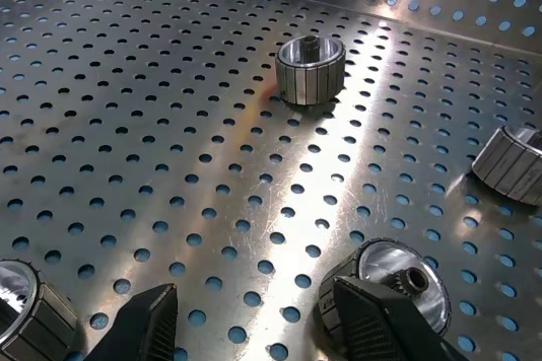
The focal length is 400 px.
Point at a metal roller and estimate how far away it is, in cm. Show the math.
Pixel: (311, 63)
Opposite edges: (310, 35), (310, 103)
Apparent size = 103 − 35 = 68 px
True size ≈ 3.6 cm
Distance = focal length × true size / apparent size = 400 × 3.6 / 68 = 21.2 cm
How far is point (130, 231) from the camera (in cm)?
16.0
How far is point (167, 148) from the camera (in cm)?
19.3
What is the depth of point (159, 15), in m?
0.288
